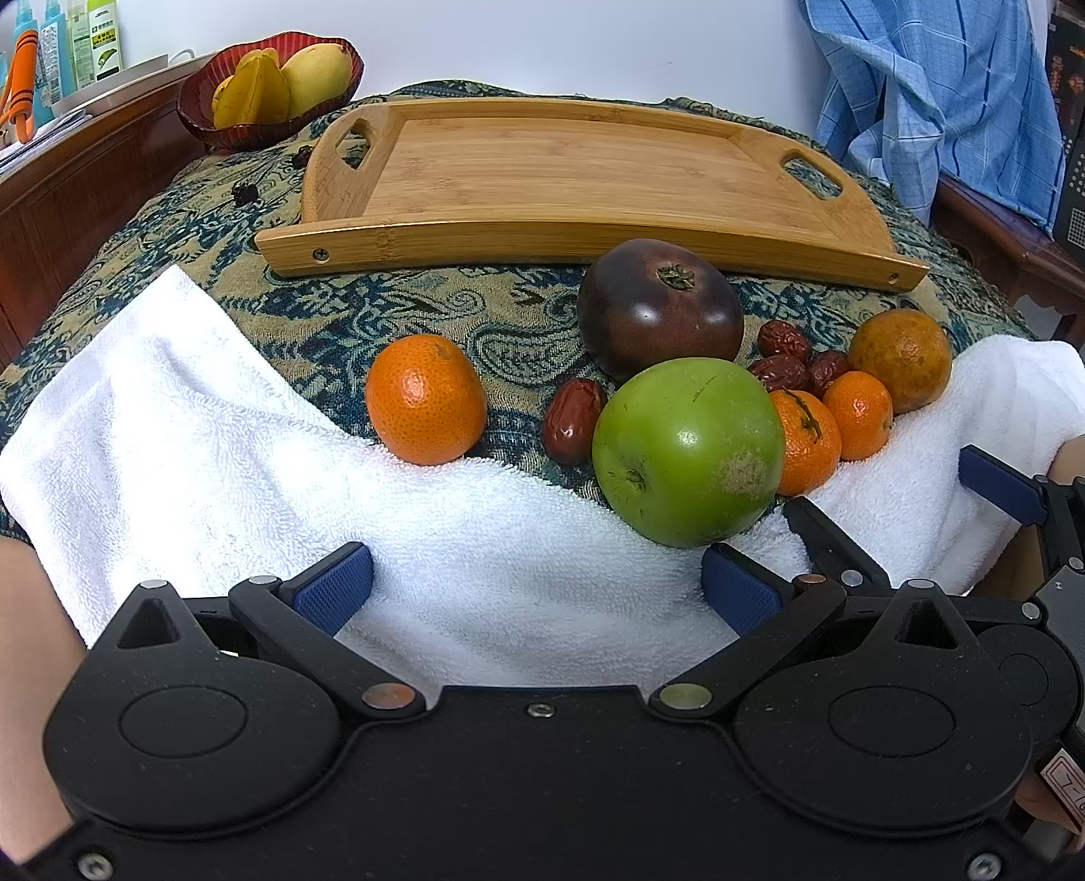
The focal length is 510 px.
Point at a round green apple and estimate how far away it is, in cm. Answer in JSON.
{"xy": [687, 444], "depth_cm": 13.0}
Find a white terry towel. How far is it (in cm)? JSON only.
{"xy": [167, 454], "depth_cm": 14.5}
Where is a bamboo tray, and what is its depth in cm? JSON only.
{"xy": [454, 181], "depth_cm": 28.1}
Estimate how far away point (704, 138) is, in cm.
40.0
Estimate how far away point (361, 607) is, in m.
0.132
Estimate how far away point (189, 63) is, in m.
0.399
